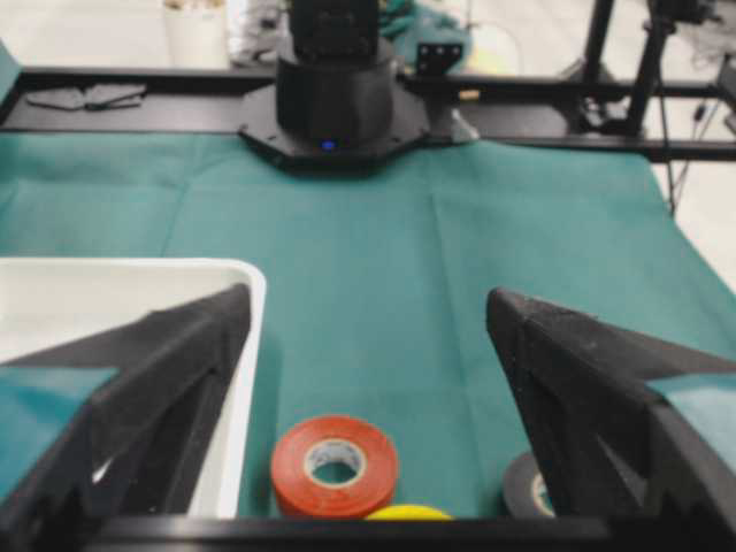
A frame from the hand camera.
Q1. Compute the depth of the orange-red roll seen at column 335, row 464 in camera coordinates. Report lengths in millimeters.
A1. 459

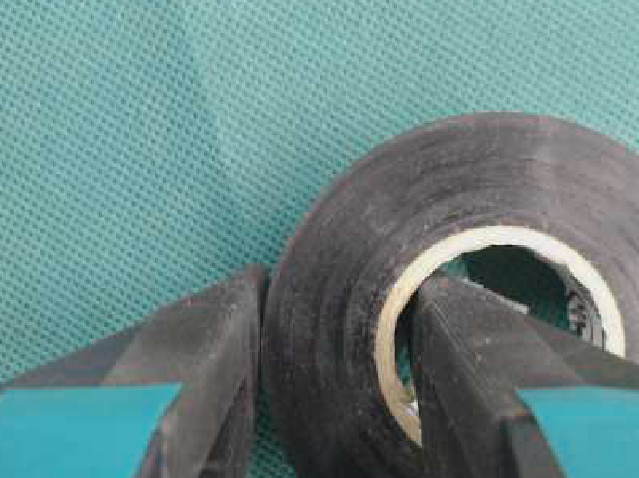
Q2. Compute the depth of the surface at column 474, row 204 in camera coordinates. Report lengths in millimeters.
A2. 155

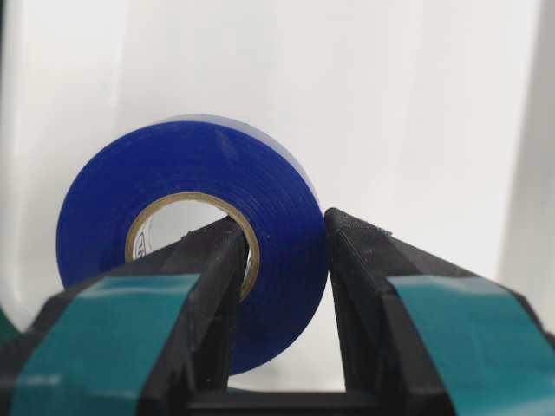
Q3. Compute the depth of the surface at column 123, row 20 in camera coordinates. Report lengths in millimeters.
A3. 222

